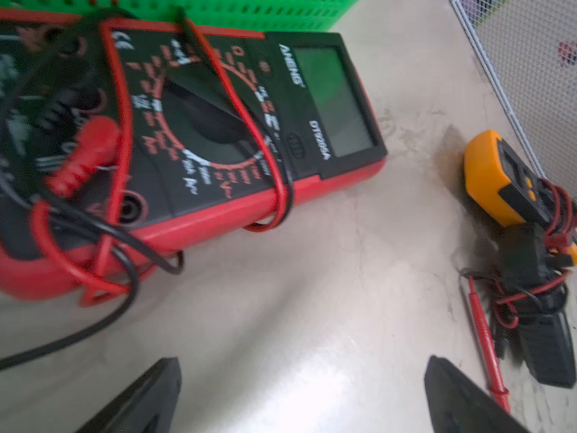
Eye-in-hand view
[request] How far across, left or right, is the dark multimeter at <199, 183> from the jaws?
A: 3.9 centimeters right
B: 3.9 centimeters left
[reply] B
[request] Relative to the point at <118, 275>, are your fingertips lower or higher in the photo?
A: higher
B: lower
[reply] B
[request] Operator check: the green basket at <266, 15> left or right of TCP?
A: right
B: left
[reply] B
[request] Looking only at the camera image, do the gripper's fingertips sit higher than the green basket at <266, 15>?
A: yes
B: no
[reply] B
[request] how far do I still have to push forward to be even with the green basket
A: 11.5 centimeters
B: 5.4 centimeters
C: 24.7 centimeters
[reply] A
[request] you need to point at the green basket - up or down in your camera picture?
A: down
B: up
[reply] B
